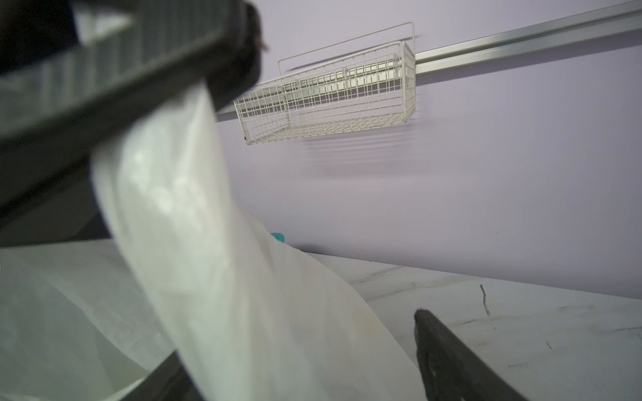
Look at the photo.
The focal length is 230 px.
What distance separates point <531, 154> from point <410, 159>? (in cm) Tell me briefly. Just about 18.3cm.
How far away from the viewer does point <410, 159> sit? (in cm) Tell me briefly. About 44.6cm.
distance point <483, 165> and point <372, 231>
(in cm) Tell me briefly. It comes to 25.0cm.
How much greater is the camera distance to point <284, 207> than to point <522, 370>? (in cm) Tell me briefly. 32.9cm, approximately.
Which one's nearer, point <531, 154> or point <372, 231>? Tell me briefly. Point <531, 154> is closer.
